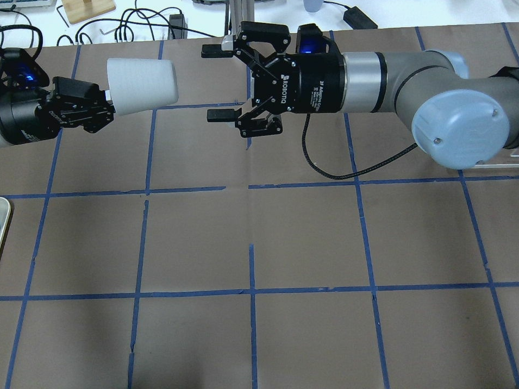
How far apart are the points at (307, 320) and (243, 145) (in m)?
0.430
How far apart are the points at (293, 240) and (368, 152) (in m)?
0.285
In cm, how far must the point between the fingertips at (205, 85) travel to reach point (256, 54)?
7.6
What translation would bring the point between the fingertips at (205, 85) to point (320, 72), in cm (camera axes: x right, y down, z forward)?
14.0, -0.4, -3.8
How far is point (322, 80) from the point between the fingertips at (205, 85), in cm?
14.8
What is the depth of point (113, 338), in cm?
76.3
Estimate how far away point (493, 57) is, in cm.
99.1
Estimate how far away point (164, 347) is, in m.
0.747
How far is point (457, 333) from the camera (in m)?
0.736
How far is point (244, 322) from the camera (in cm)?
76.1
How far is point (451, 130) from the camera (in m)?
0.359
